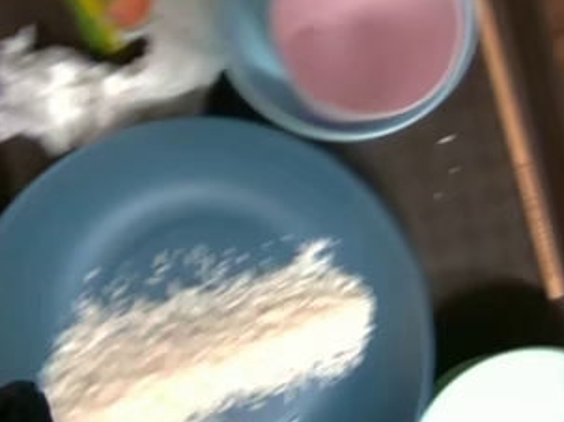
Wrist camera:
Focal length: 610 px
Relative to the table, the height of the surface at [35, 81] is 4 cm.
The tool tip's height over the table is 22 cm.
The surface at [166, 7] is 4 cm above the table.
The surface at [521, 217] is 0 cm above the table.
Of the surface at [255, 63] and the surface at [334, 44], the surface at [334, 44] is higher.
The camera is 31 cm above the table.
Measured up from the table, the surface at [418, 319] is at 5 cm.
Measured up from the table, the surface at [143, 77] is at 4 cm.
